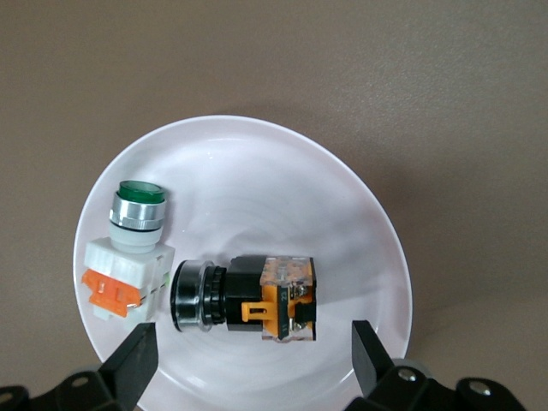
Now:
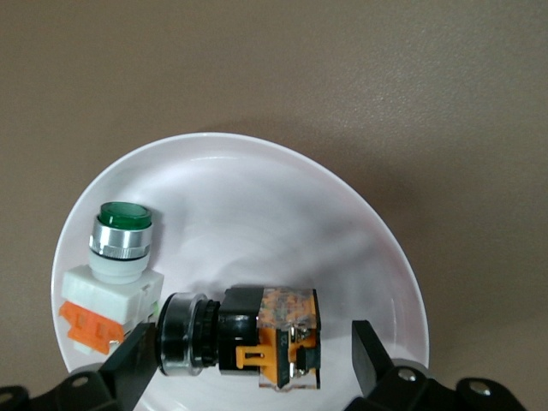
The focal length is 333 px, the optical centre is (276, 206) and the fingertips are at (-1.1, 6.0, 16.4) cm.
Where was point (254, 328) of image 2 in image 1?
[258, 287]
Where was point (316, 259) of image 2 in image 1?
[314, 231]
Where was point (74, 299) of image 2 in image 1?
[95, 267]
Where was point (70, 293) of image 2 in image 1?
[92, 261]
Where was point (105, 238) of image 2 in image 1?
[124, 210]
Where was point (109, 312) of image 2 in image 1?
[127, 278]
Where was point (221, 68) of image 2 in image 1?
[227, 58]
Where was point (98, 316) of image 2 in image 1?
[117, 282]
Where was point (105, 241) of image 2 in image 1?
[124, 214]
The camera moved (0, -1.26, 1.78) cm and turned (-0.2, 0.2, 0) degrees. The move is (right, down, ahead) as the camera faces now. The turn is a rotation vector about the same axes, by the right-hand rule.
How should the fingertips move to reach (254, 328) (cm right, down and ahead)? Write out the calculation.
In image 1: (258, 287)
Lens distortion: small
Corrected for the turn = (258, 287) rotated by (0.2, -0.2, 0) degrees = (257, 286)
Disparity in y = 286 − 328 = -42 px
Pixels from centre = 286 − 206 = 80 px
Depth = (focal length × move down − pixels from centre × move ahead) / disparity = (333 × (-1.26) − 80 × 1.78) / (-42) = (-419.58 − 142.4) / (-42) = -561.98 / (-42) = 13.4 cm
Right of the camera = (x − centre x) × depth / focal length = (254 − 276) × 13.4 / 333 = -0.9 cm
Down from the camera = (y − centre y) × depth / focal length = (328 − 206) × 13.4 / 333 = 4.9 cm
Offset = (right, down, depth) − fingertips = (-0.9, 4.9, 13.4) − (-1.1, 6.0, 16.4) = (0.2, -1.1, -3.0) cm
Would the fingertips close on that exact spot? maybe
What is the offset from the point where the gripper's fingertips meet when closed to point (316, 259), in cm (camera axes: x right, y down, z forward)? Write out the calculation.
In image 1: (314, 231)
Lens distortion: small
Corrected for the turn = (314, 231) rotated by (0.2, -0.2, 0) degrees = (313, 230)
Disparity in y = 230 − 259 = -29 px
Pixels from centre = 230 − 206 = 24 px
Depth = (focal length × move down − pixels from centre × move ahead) / disparity = (333 × (-1.26) − 24 × 1.78) / (-29) = (-419.58 − 42.72) / (-29) = -462.3 / (-29) = 15.9 cm
Right of the camera = (x − centre x) × depth / focal length = (316 − 276) × 15.9 / 333 = 1.9 cm
Down from the camera = (y − centre y) × depth / focal length = (259 − 206) × 15.9 / 333 = 2.5 cm
Offset = (right, down, depth) − fingertips = (1.9, 2.5, 15.9) − (-1.1, 6.0, 16.4) = (3.0, -3.5, -0.5) cm
Would the fingertips close on that exact spot? no
